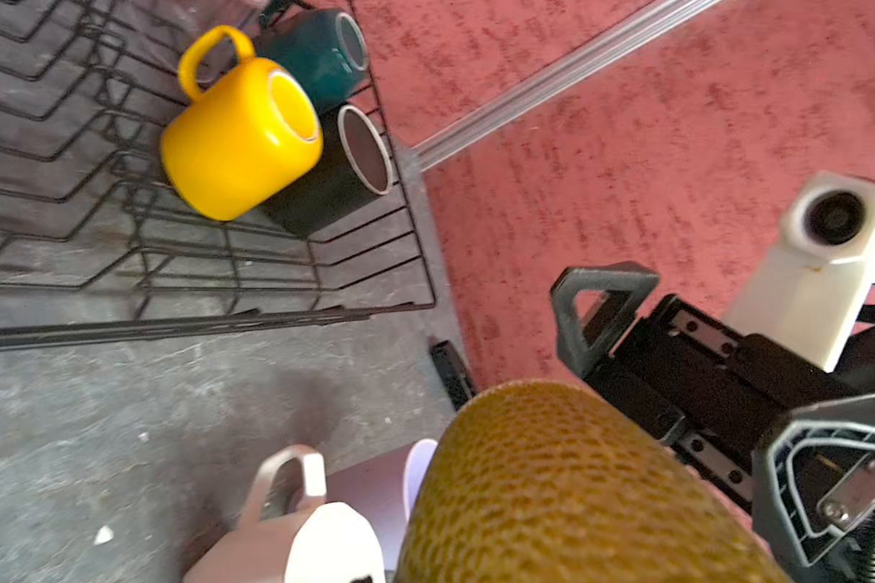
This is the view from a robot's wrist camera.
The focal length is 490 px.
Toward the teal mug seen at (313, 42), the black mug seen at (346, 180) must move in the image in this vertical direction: up.
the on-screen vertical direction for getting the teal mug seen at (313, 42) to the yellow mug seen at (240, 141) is down
